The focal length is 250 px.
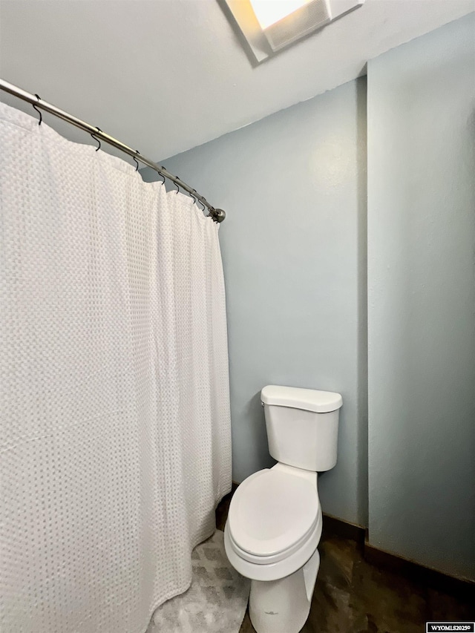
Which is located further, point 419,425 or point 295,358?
point 295,358

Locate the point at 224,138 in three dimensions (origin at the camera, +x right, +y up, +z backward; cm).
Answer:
(-8, 108, -152)

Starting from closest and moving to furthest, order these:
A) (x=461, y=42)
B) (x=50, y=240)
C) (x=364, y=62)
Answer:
(x=50, y=240) < (x=461, y=42) < (x=364, y=62)

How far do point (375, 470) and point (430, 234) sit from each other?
103 cm

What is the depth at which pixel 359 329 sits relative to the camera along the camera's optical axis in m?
1.20

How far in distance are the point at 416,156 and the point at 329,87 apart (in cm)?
58

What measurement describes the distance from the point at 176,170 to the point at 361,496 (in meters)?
2.22

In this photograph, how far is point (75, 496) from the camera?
0.78 metres

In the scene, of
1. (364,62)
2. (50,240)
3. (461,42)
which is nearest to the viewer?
(50,240)

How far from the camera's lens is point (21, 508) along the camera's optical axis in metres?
0.67

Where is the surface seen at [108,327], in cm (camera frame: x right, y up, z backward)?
(-45, -4, -88)

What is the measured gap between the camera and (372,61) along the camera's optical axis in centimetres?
106

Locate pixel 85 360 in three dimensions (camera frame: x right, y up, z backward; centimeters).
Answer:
(-50, -14, -82)

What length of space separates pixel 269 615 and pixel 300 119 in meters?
2.15

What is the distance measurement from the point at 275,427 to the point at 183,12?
5.61 feet

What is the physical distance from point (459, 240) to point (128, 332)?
129 cm

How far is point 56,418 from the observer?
746 millimetres

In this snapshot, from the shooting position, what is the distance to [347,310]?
48.3 inches

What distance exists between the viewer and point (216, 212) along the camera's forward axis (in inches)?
59.3

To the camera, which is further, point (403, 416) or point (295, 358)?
point (295, 358)

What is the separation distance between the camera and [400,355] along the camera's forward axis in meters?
1.06

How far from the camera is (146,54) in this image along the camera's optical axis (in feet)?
3.31
